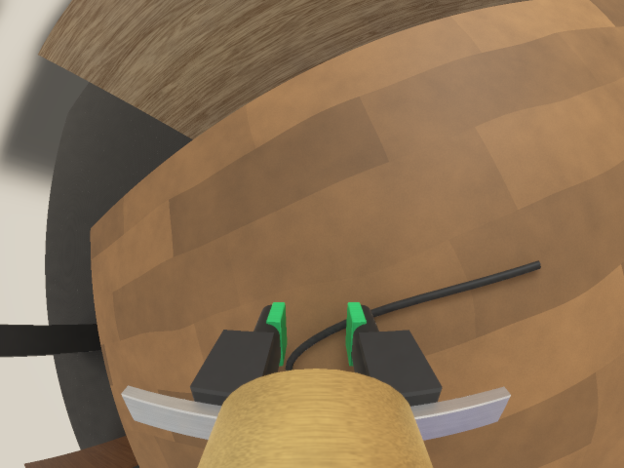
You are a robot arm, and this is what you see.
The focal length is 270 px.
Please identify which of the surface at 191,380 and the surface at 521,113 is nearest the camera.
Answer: The surface at 521,113
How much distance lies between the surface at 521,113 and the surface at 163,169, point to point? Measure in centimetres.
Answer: 30.7 cm
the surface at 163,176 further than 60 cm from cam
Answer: No
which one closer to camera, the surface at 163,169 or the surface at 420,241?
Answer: The surface at 420,241
